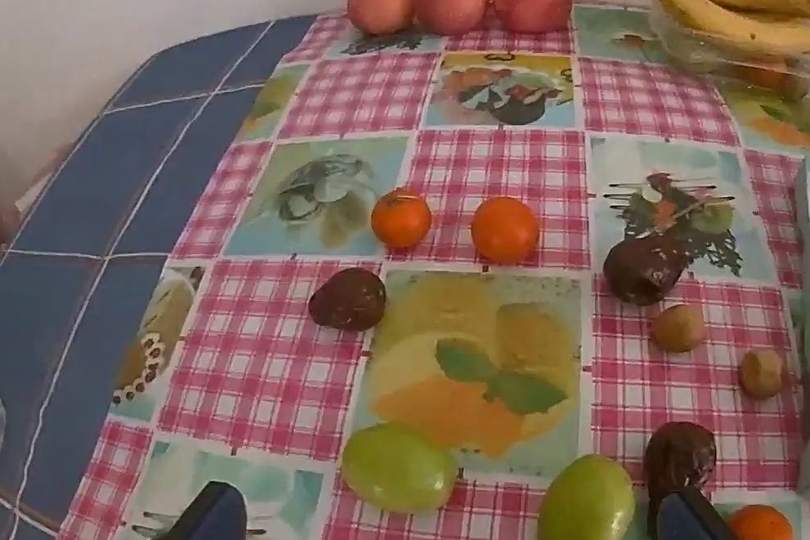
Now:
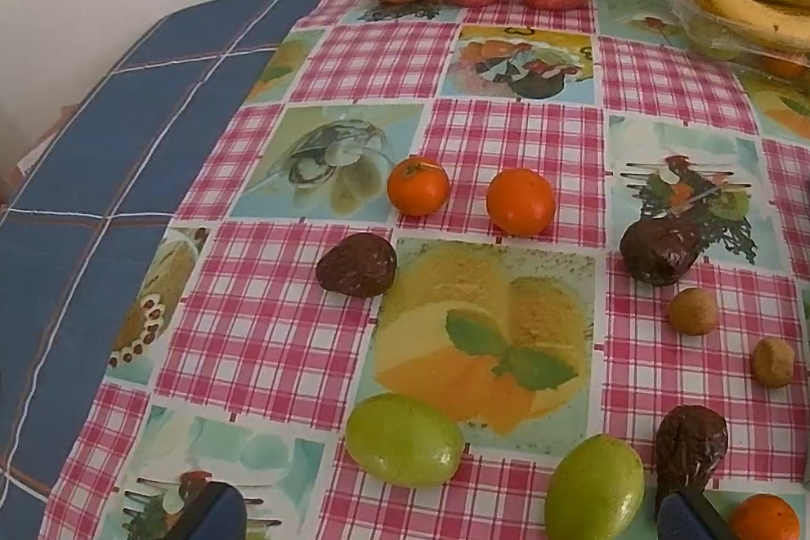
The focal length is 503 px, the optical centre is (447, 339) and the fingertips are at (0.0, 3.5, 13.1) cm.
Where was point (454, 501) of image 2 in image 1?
[450, 524]
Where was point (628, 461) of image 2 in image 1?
[618, 479]
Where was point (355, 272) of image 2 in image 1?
[346, 306]
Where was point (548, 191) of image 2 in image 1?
[532, 217]
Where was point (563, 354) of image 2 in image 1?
[552, 377]
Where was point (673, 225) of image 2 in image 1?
[655, 244]
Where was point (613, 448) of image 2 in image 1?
[603, 467]
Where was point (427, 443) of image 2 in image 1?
[422, 469]
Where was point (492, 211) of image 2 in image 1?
[477, 240]
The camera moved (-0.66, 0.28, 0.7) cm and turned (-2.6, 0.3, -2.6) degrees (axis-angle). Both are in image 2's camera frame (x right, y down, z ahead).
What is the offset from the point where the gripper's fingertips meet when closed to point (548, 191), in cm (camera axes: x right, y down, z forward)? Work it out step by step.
Match in image 1: (532, 217)
Lens distortion: too large to triangulate
Depth by eye ~ 26.3 cm
Right of the camera ~ 5.6 cm
Down from the camera ~ -8.1 cm
Offset = (right, down, depth) - fingertips = (5.6, -8.1, 26.3) - (0.0, 3.5, 13.1) = (5.6, -11.6, 13.2) cm
Between the fingers? no
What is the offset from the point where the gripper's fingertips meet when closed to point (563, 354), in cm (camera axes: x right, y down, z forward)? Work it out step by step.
Match in image 1: (552, 377)
Lens distortion: too large to triangulate
Depth by eye ~ 24.5 cm
Right of the camera ~ 5.8 cm
Down from the camera ~ 0.8 cm
Offset = (right, down, depth) - fingertips = (5.8, 0.8, 24.5) - (0.0, 3.5, 13.1) = (5.8, -2.7, 11.4) cm
Between the fingers? no
